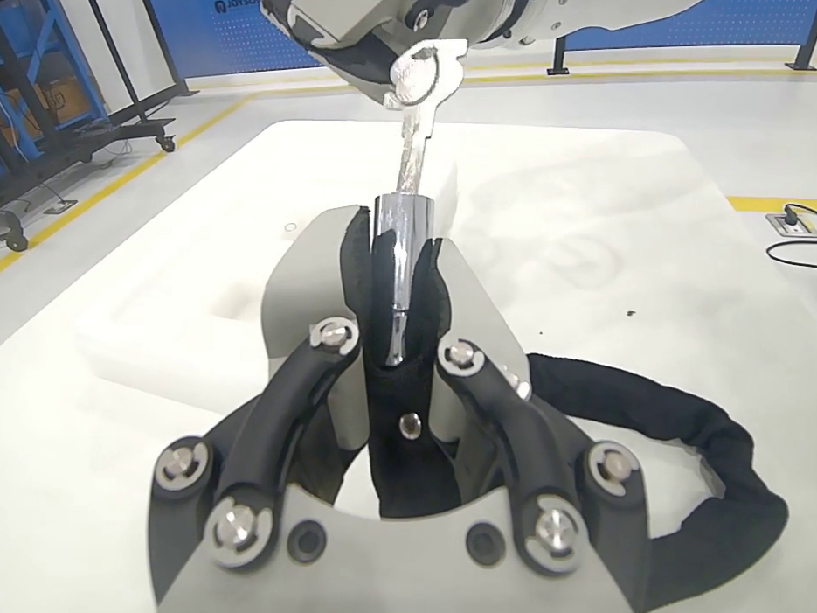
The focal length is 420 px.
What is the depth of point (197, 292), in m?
0.299
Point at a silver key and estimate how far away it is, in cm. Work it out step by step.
Position in the image: (429, 72)
Edge pixels: (409, 193), (432, 39)
Span in pixels = sqrt((432 - 409)^2 + (193 - 39)^2) = 156 px
Real span ≈ 4.5 cm
Depth = focal length * real span / span in pixels = 420 * 4.5 / 156 = 12.1 cm
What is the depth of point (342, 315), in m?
0.099
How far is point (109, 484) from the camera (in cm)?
21.9
